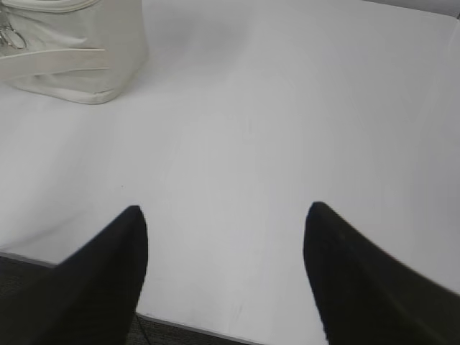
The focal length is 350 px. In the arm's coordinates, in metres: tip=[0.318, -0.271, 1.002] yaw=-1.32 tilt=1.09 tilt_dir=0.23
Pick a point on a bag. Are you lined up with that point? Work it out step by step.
Bag: at (72, 50)
Going straight down, the gripper lands: below the image
Error right in the image: about -0.151 m
Error up in the image: about 0.264 m
Image right, in the arm's axes = (cos(yaw), sin(yaw)) = (cos(-1.32), sin(-1.32)) = (0.248, -0.969)
Image up, in the arm's axes = (-sin(yaw), cos(yaw)) = (0.969, 0.248)
Move = error right * image right + error up * image up = -0.151 * (0.248, -0.969) + 0.264 * (0.969, 0.248) = (0.218, 0.212) m
Target = tip + move = (0.318, -0.271) + (0.218, 0.212) = (0.536, -0.059) m
Length of the move = sqrt(0.218^2 + 0.212^2) = 0.304 m
Lined up (within 0.02 m)? 0.304 >= 0.02, so no
